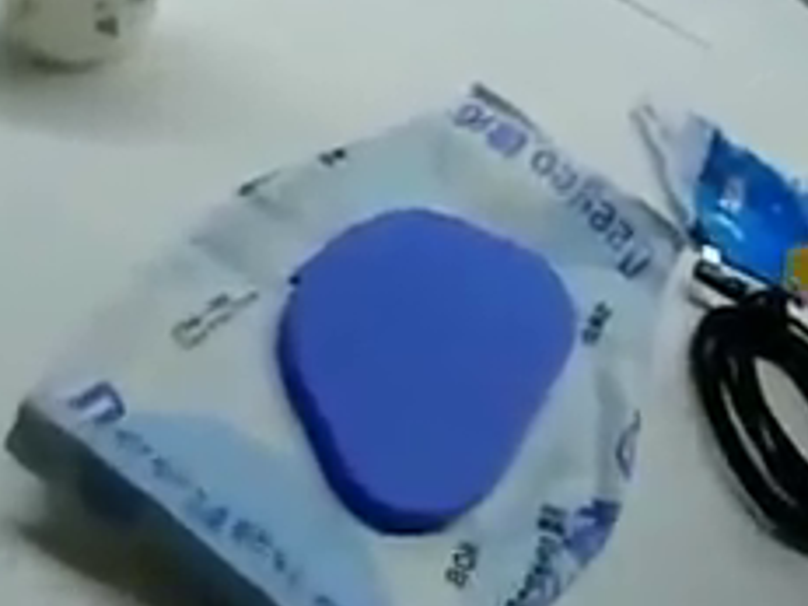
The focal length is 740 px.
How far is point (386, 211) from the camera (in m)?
0.221
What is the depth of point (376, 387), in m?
0.183
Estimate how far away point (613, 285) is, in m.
0.251
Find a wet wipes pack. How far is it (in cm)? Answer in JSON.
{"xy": [169, 429], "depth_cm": 15.1}
